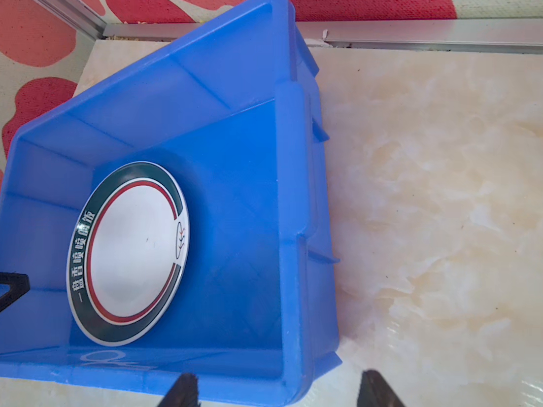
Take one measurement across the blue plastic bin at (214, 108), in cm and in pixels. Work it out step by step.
True span ≈ 24.8 cm
Edge pixels: (148, 392), (188, 34)
Span in the image = √((188 − 148)² + (392 − 34)²) = 360 px
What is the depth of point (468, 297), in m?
0.214
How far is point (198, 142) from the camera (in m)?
0.359
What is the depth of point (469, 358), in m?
0.206
